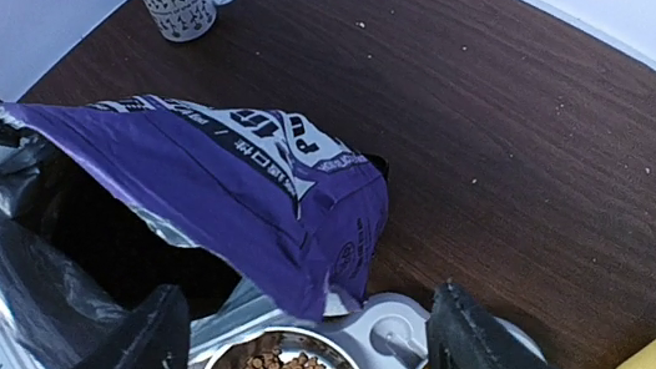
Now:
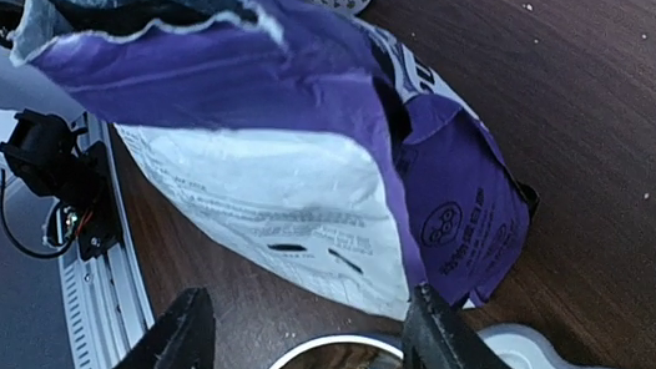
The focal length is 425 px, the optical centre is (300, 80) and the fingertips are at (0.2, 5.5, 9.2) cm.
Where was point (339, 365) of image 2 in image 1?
[257, 352]
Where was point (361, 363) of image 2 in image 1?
[273, 346]
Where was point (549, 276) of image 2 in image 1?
[405, 252]
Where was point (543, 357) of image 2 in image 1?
[416, 314]
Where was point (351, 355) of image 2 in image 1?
[262, 342]
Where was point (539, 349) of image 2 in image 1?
[412, 309]
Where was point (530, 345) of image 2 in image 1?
[404, 308]
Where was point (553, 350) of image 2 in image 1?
[422, 308]
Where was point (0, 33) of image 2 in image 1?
out of view
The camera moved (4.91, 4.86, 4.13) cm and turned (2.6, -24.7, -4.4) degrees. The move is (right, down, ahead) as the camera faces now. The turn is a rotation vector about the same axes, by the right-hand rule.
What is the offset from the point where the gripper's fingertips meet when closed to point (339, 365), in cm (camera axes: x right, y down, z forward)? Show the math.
Same point in image 1: (257, 352)
Lens distortion: too large to triangulate
Estimated depth ≈ 24.5 cm
Right of the camera ≈ 2.7 cm
Down from the camera ≈ 19.6 cm
From the fingertips = (right, down, depth) − fingertips = (2.7, 19.6, 24.5) − (0.2, 5.5, 9.2) = (2.5, 14.1, 15.3) cm
Between the fingers? no
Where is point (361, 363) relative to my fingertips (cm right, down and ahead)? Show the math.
Same point in image 1: (273, 346)
Lens distortion: too large to triangulate
Estimated depth ≈ 24.0 cm
Right of the camera ≈ 4.1 cm
Down from the camera ≈ 19.1 cm
From the fingertips = (right, down, depth) − fingertips = (4.1, 19.1, 24.0) − (0.2, 5.5, 9.2) = (3.9, 13.6, 14.8) cm
Between the fingers? no
